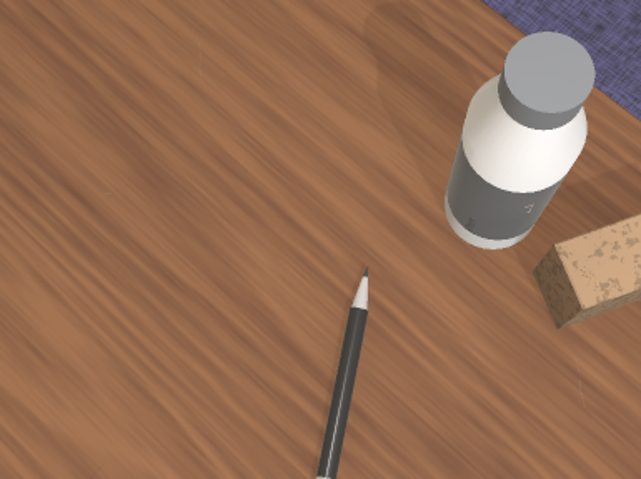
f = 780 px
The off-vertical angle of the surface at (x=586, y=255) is 90 degrees.
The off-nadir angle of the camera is 18 degrees.
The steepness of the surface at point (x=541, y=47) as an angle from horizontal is 0 degrees.
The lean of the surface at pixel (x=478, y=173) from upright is 0 degrees.
